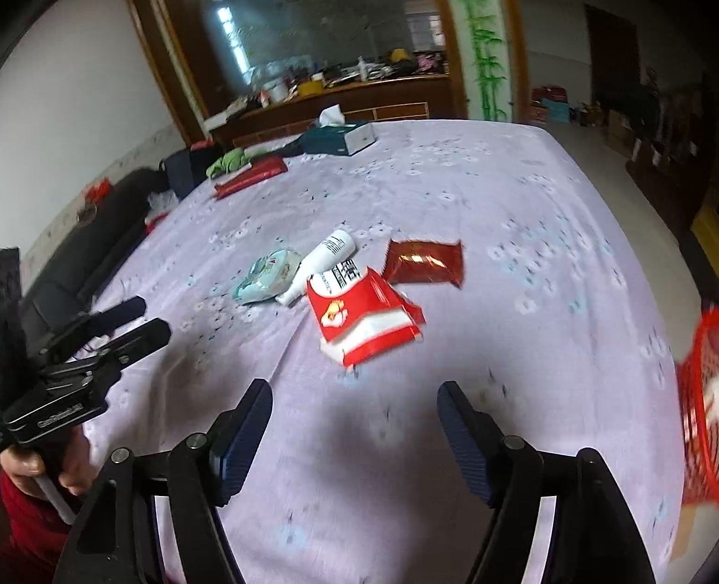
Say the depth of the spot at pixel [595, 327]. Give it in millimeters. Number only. 178
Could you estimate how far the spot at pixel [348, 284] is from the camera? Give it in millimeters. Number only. 234
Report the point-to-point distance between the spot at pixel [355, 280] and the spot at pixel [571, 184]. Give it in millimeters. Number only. 378
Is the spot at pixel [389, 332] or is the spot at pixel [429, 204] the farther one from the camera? spot at pixel [429, 204]
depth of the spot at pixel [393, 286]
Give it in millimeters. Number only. 262
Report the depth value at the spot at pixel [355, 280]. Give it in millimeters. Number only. 234
